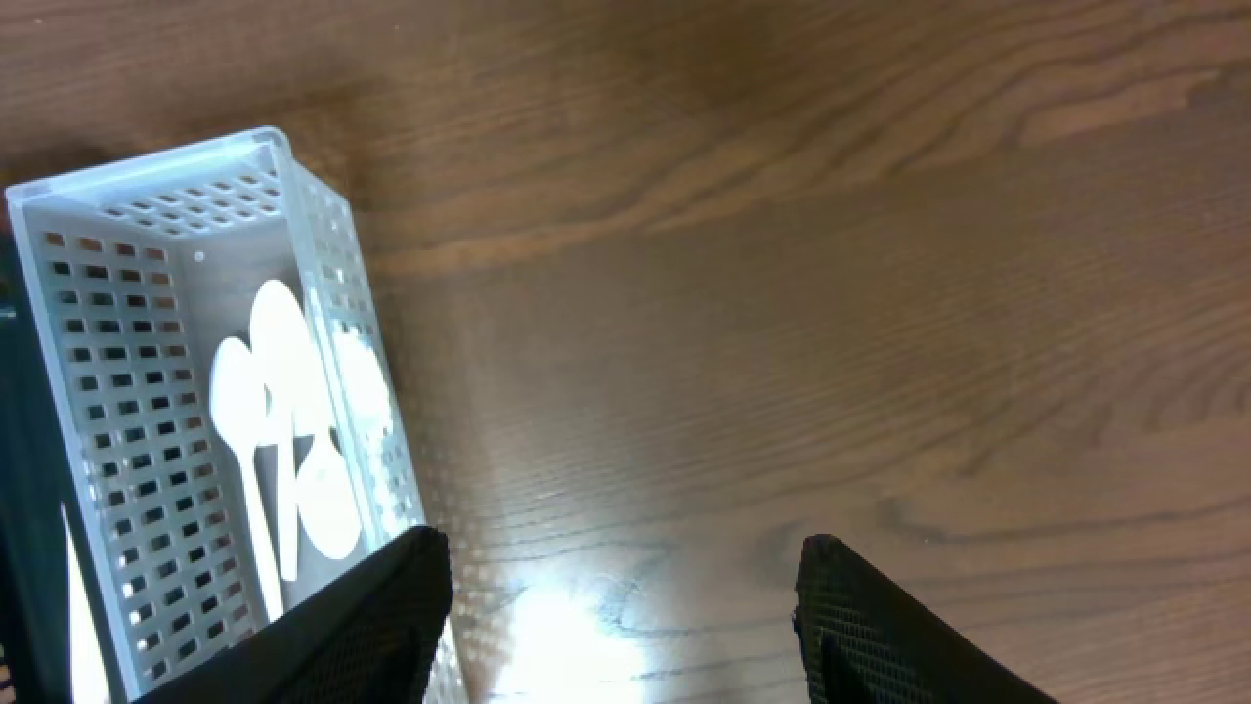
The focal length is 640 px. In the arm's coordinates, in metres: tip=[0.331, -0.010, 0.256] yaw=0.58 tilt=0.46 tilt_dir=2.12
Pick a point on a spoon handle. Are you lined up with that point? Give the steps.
Spoon handle: pixel (262, 548)
Where the gripper would land: (615, 423)
Gap right in the image ≈ -0.199 m
Gap up in the image ≈ -0.072 m
Image right, in the arm's axes = (cos(yaw), sin(yaw)) = (cos(0.58), sin(0.58)) = (0.836, 0.548)
Image up, in the arm's axes = (-sin(yaw), cos(yaw)) = (-0.548, 0.836)
Move = gap right × image right + gap up × image up = -0.199 × (0.836, 0.548) + (-0.072) × (-0.548, 0.836) = (-0.127, -0.169) m
Target = tip + move = (0.331, -0.010) + (-0.127, -0.169) = (0.204, -0.179) m
Length of the move = √((-0.127)² + (-0.169)²) = 0.211 m
Lined up (within 0.02 m)? 0.211 ≥ 0.02, so no
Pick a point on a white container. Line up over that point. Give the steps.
White container: pixel (159, 233)
Where the gripper would land: (615, 423)
Gap right in the image ≈ -0.247 m
Gap up in the image ≈ 0.102 m
Image right, in the arm's axes = (cos(yaw), sin(yaw)) = (cos(0.58), sin(0.58)) = (0.836, 0.548)
Image up, in the arm's axes = (-sin(yaw), cos(yaw)) = (-0.548, 0.836)
Move = gap right × image right + gap up × image up = -0.247 × (0.836, 0.548) + 0.102 × (-0.548, 0.836) = (-0.262, -0.050) m
Target = tip + move = (0.331, -0.010) + (-0.262, -0.050) = (0.069, -0.060) m
Length of the move = √((-0.262)² + (-0.050)²) = 0.267 m
Lined up before moving (within 0.02 m)? 0.267 ≥ 0.02, so no
